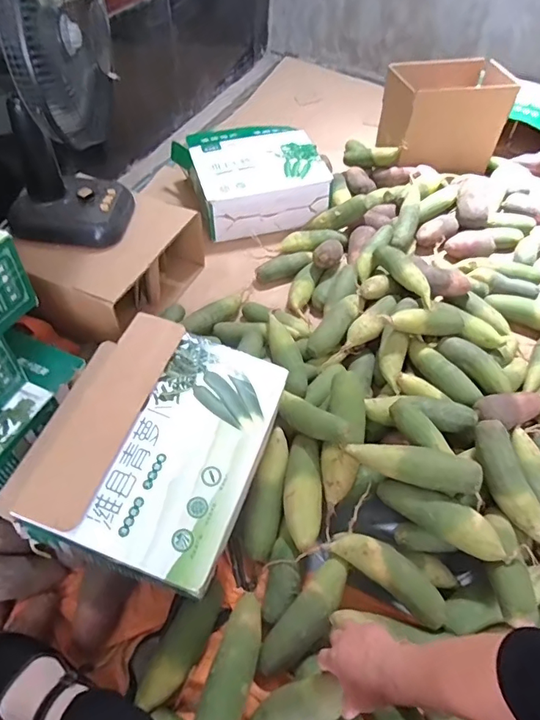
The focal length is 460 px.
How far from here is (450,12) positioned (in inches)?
71.98

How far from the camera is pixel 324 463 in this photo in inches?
31.73

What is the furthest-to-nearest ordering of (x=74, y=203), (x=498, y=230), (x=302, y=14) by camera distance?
(x=302, y=14), (x=498, y=230), (x=74, y=203)

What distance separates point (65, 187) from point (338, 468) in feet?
2.861

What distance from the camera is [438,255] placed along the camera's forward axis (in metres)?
1.274

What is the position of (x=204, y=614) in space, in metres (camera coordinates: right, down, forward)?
(-0.099, 0.383, 0.698)

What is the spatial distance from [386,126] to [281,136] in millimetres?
373

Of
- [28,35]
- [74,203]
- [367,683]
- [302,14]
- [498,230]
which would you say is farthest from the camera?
[302,14]

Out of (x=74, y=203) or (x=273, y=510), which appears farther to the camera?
(x=74, y=203)

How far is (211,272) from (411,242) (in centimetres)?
55.0

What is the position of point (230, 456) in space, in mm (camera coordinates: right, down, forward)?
(-57, 140, 676)

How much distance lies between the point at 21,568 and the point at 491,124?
1.674 metres

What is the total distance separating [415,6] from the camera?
186.1 cm

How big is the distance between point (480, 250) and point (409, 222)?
0.218 metres

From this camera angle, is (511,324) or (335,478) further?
(511,324)

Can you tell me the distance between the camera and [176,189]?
4.917ft

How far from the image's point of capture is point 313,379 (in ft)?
3.186

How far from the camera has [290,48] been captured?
2157 millimetres

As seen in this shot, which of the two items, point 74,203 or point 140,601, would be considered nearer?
point 140,601

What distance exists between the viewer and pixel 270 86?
1998 mm

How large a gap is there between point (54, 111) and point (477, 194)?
1099 millimetres

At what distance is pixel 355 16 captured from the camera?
194.7cm

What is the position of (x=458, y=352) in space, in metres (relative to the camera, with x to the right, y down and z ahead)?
(0.389, -0.016, 0.958)
